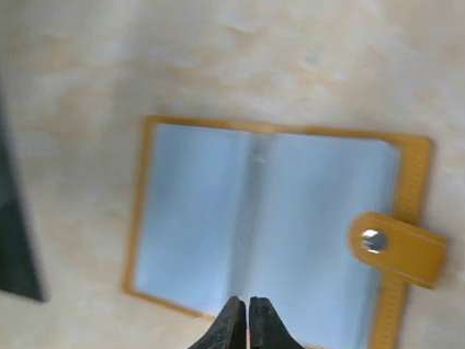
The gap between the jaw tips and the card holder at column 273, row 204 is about 9.5 centimetres.
